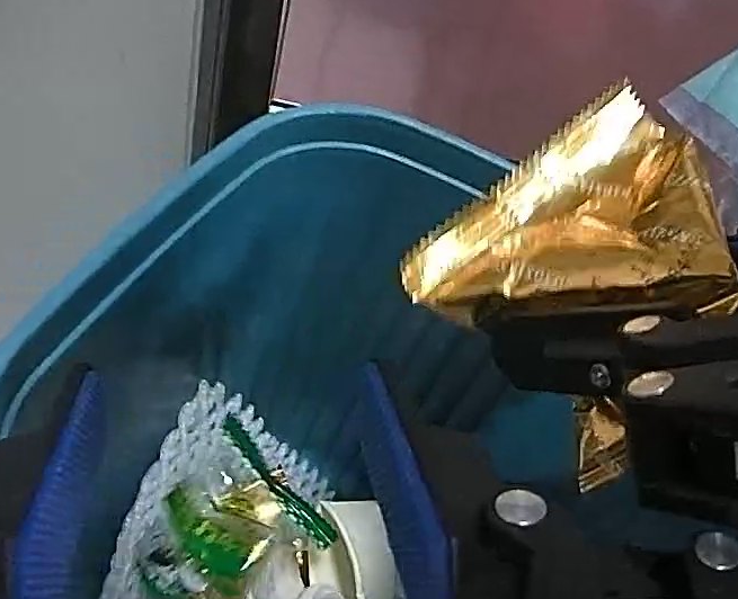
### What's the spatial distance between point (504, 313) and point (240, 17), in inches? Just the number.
18.3

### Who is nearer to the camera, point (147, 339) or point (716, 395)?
point (716, 395)

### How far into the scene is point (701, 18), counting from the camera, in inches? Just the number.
18.4

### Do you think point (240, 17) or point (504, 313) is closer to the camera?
point (504, 313)

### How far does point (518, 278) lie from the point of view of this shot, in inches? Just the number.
5.7

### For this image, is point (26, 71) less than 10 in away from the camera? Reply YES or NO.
NO

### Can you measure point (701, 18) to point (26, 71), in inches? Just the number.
21.5

